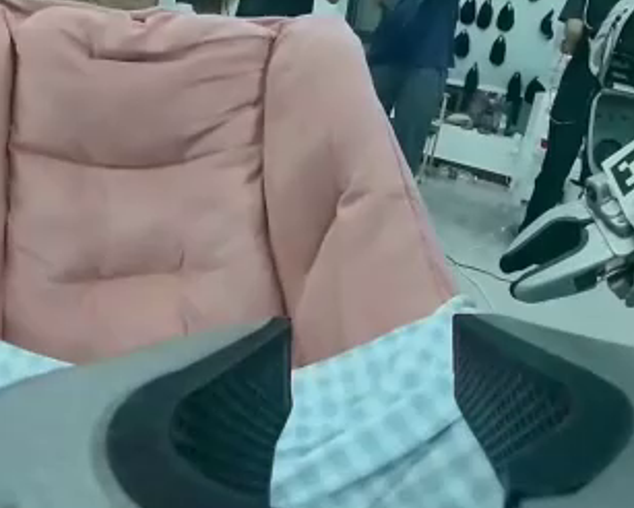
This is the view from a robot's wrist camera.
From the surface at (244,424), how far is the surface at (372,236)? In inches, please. About 10.0 in.
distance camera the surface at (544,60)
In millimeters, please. About 1894 mm.
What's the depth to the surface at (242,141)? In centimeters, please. About 40.8 cm.
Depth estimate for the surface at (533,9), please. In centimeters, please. About 170.7 cm.
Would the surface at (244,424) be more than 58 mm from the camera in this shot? Yes.
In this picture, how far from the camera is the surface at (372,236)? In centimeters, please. About 31.6 cm.
